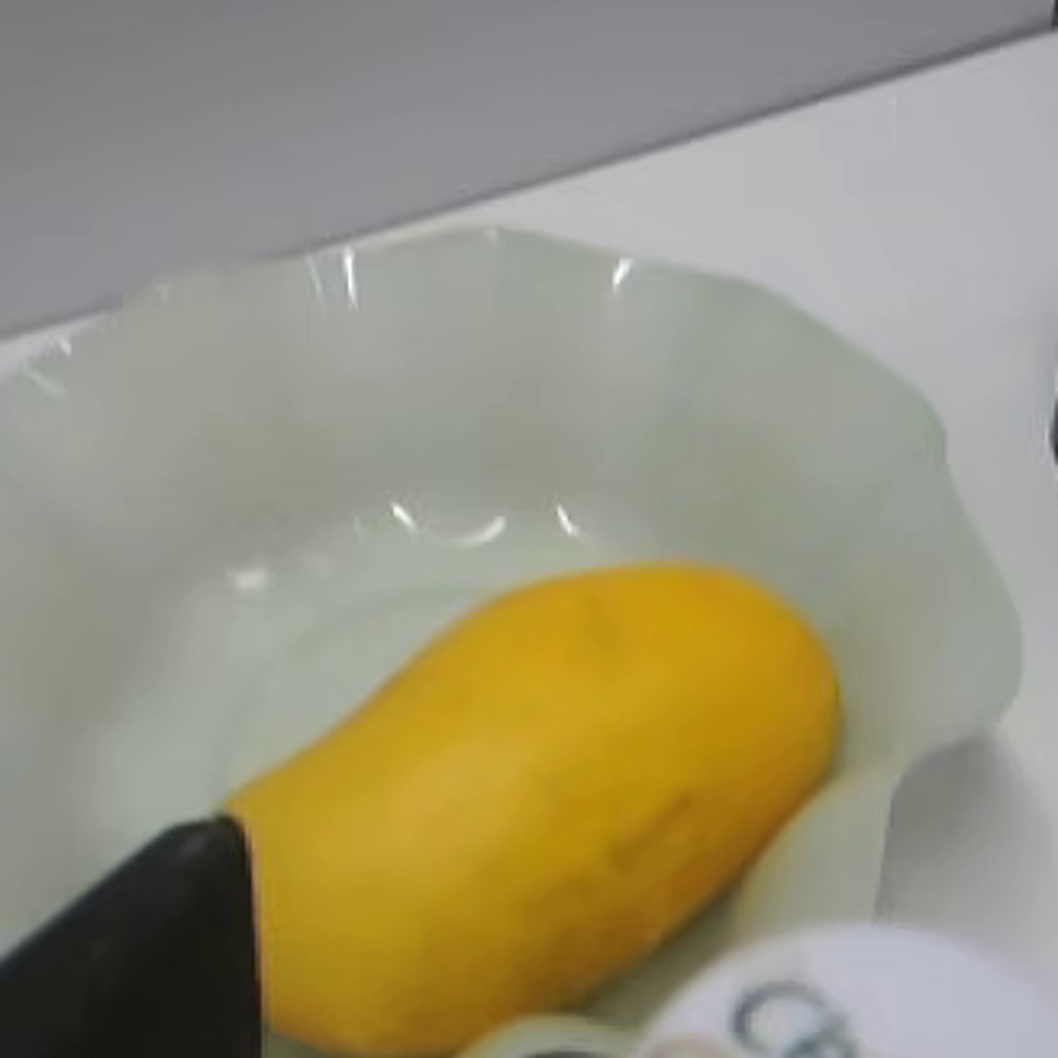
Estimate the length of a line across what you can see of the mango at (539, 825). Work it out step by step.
Real size ≈ 6.3 cm
Endpoints: (413, 660), (641, 957)
Apparent size = √((641 - 413)² + (957 - 660)²) = 374 px
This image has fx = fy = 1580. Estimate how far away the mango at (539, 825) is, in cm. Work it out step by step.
Depth = focal length × real size / apparent size = 1580 × 6.3 / 374 = 26.6 cm
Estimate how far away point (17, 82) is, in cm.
39.4
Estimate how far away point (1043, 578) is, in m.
0.35
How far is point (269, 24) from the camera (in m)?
0.42
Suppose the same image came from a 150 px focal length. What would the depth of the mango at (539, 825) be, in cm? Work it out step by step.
Depth = focal length × real size / apparent size = 150 × 6.3 / 374 = 2.5 cm
